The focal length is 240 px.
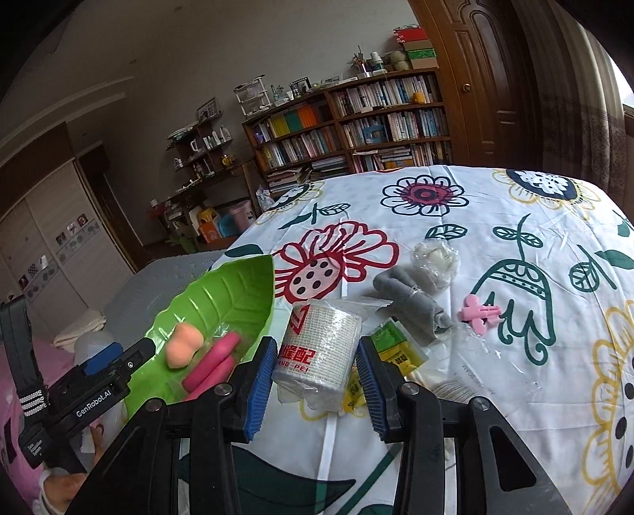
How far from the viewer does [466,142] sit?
1.35 meters

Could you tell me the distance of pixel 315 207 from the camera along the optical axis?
1.462ft

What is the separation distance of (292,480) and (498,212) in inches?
15.06

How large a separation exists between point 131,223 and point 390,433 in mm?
5319

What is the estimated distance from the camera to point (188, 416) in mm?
62

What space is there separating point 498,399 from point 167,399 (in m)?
0.31

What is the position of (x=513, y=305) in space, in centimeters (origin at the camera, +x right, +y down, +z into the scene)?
(17.6, 2.4, 16.9)

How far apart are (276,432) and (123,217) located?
5.30 metres

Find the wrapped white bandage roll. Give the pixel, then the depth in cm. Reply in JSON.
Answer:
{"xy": [317, 349], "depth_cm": 10.4}

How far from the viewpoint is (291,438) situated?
0.514 ft

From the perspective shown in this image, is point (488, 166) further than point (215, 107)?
No

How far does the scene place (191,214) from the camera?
2.60m

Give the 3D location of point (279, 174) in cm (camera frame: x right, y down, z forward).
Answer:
(-35.2, -91.0, 198.4)

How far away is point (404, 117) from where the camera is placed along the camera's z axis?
1.36 metres

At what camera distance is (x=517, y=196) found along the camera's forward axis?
0.28 meters

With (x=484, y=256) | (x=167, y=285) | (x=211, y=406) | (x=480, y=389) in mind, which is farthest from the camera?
(x=167, y=285)

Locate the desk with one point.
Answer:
(560,412)

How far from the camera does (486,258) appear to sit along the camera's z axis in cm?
21.8

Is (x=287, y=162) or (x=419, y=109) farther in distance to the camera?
(x=287, y=162)
